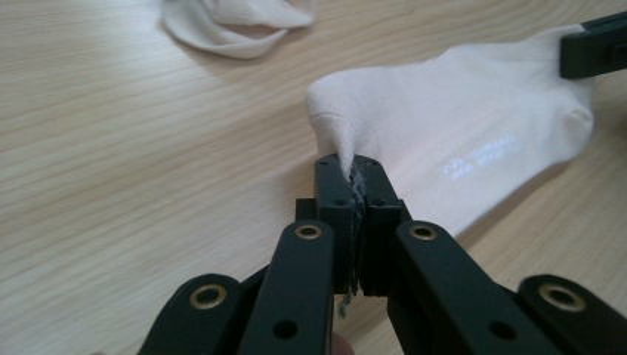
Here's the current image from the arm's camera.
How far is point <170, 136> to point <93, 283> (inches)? ~2.5 inches.
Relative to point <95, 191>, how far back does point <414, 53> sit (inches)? ~3.7 inches.
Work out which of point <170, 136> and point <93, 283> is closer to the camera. Point <93, 283>.
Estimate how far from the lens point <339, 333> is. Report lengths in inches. ~4.3 inches.
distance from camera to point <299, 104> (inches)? ~6.6 inches.
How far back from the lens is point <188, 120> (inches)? ~5.8 inches.
